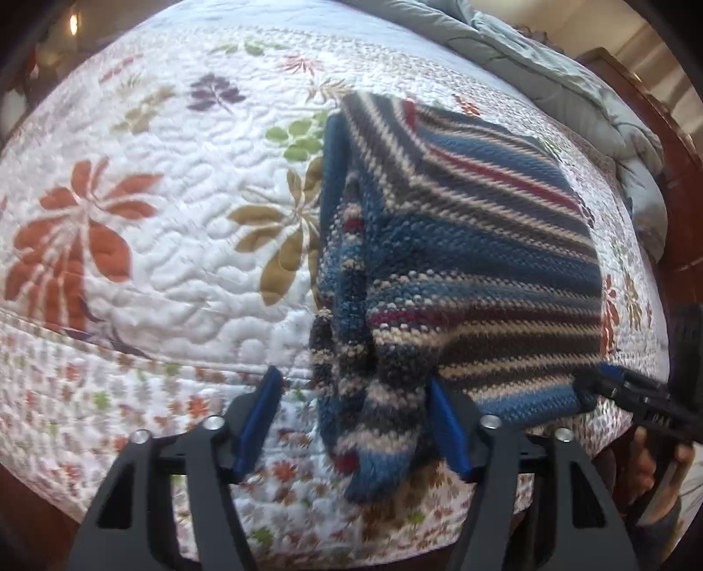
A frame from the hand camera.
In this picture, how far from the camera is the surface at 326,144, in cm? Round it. Approx. 19 cm
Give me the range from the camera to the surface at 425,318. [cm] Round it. Approx. 10 cm
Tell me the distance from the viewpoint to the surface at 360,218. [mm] Approx. 129 mm
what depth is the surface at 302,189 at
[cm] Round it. Approx. 18 cm
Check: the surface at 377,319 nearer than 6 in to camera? Yes
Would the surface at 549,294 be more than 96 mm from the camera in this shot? Yes
